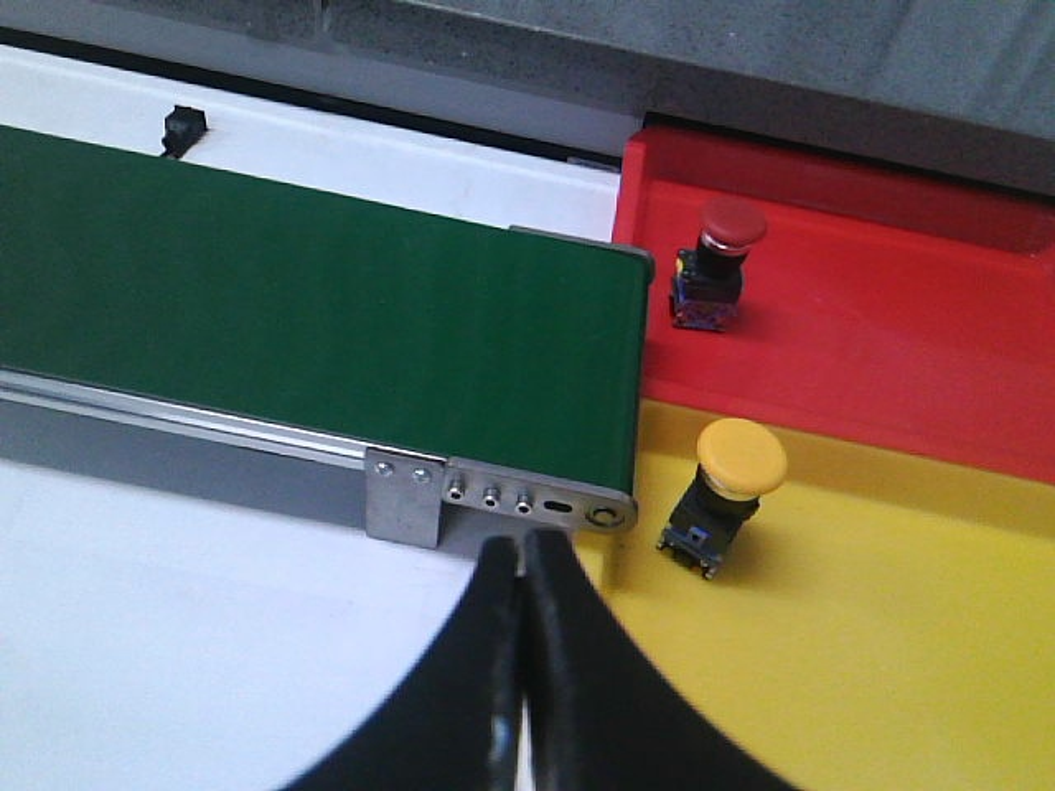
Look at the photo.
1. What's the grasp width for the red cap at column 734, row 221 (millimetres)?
35 millimeters.
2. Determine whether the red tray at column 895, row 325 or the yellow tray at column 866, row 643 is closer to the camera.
The yellow tray.
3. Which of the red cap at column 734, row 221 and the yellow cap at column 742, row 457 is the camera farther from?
The red cap.
